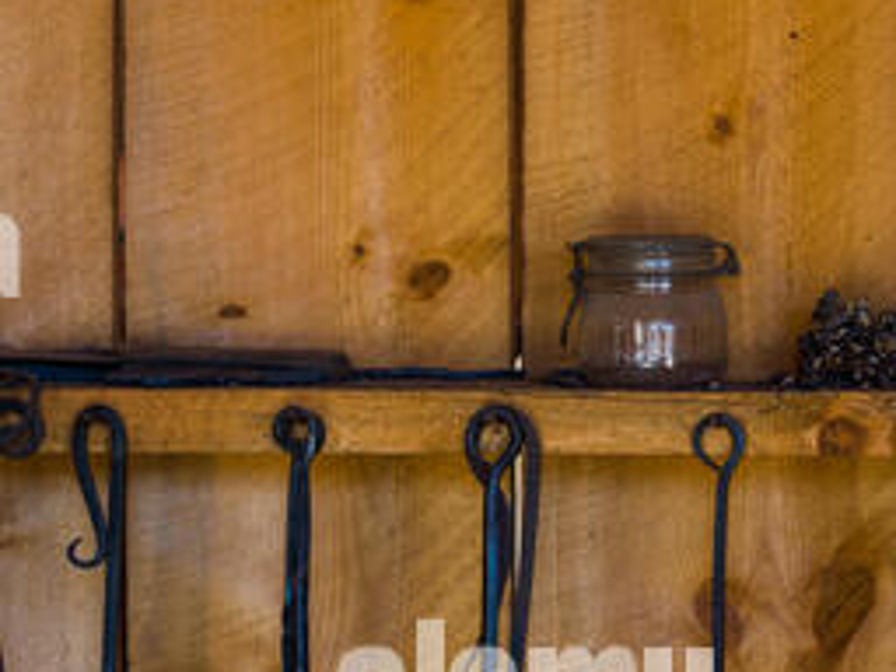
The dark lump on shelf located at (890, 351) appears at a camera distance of 6.2 ft.
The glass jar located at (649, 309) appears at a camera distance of 6.1 ft.
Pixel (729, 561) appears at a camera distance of 6.4 ft.
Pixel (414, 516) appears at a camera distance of 6.4 ft.
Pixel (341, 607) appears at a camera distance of 6.4 ft.
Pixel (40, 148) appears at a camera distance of 6.3 ft.
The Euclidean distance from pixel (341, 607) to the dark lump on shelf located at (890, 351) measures 1.2 ft.
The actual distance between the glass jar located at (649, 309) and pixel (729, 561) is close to 0.6 ft.
